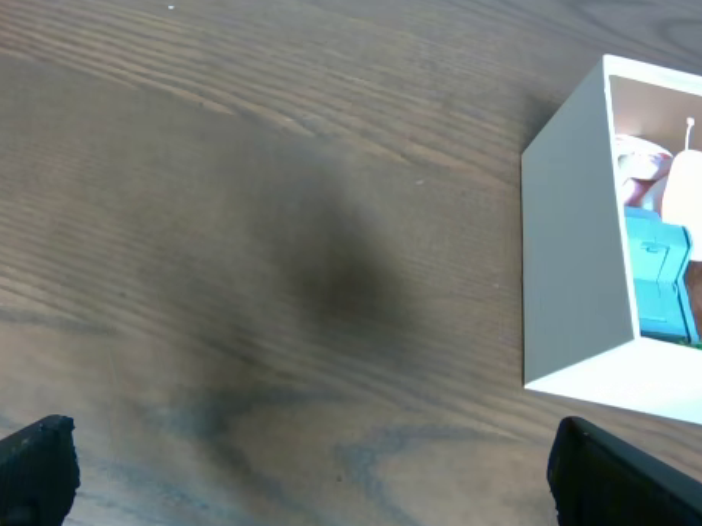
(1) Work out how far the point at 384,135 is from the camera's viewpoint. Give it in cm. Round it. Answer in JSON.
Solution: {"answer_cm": 39}
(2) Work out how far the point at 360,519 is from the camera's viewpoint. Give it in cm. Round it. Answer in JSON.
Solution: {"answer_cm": 27}
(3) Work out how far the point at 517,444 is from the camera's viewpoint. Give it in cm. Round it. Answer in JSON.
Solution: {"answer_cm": 30}
